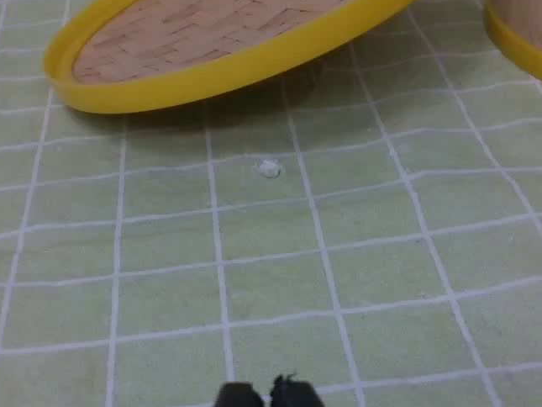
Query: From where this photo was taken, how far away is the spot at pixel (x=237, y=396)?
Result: 0.107 metres
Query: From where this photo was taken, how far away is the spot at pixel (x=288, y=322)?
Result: 0.313 metres
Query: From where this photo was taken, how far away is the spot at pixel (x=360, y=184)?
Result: 0.382 metres
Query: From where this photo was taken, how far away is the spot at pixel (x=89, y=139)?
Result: 0.435 metres
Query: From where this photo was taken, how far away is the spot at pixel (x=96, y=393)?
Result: 0.290 metres
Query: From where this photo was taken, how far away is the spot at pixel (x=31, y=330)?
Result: 0.319 metres
